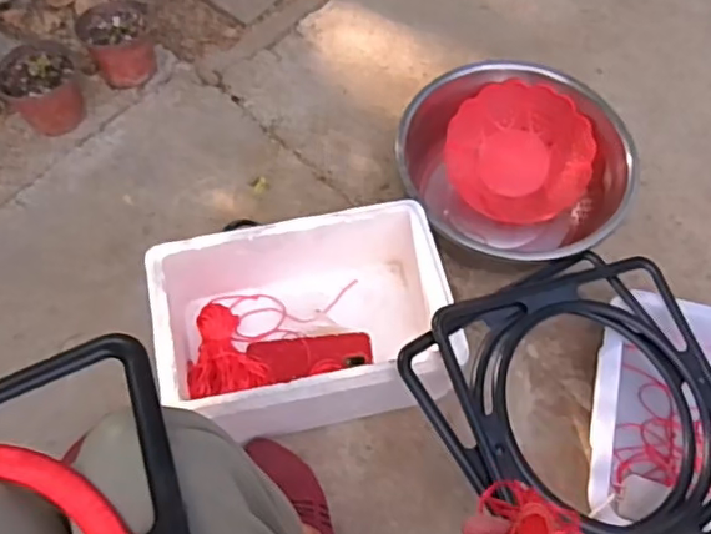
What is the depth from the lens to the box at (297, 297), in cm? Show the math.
Edges: (153, 351), (452, 296)
Actual size across the view ~ 37.0 cm
Size in the image = sqrt((452 - 153)**2 + (351 - 296)**2) = 304 px
Focal length ~ 710 px
Distance from the camera = focal length * actual size / size in the image = 710 * 37.0 / 304 = 86.4 cm
